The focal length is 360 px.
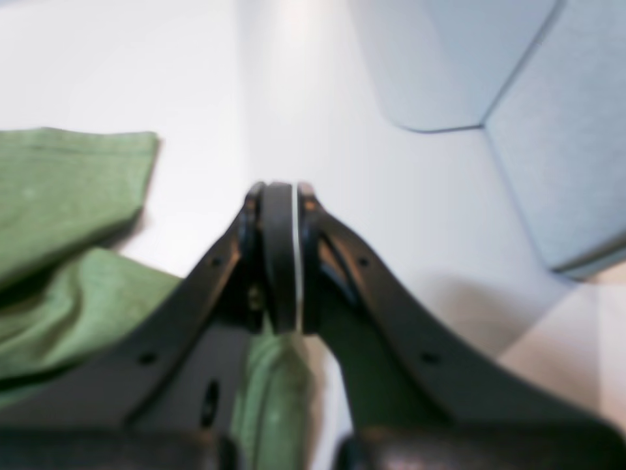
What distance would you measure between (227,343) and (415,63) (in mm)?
259

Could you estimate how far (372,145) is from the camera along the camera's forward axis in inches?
9.11

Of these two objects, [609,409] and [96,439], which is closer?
[96,439]

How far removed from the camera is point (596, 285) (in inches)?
7.65

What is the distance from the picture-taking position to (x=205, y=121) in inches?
9.19

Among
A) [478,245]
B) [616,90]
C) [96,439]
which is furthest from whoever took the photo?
[478,245]

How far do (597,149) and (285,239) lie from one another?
0.470 feet

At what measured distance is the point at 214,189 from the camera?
209 millimetres

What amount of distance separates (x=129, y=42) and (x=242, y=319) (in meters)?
0.28

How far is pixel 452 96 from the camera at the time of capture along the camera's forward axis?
0.25m

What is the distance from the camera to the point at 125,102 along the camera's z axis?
0.24 m

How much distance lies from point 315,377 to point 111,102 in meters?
0.22

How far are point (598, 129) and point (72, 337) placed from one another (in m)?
0.25

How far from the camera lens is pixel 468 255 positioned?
0.20m

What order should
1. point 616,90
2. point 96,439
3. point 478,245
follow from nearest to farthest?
point 96,439
point 616,90
point 478,245

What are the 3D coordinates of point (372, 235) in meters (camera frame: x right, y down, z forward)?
(0.033, 0.001, 0.201)

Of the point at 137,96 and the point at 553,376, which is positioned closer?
the point at 553,376

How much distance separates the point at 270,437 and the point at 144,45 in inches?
11.14

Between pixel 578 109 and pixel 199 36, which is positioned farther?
pixel 199 36

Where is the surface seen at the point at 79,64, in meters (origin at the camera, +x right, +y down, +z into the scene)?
(-0.173, -0.126, 0.254)

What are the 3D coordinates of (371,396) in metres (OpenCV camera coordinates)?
(0.012, 0.033, 0.074)

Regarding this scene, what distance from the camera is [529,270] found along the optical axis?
19.6 centimetres

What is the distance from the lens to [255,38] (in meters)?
0.28
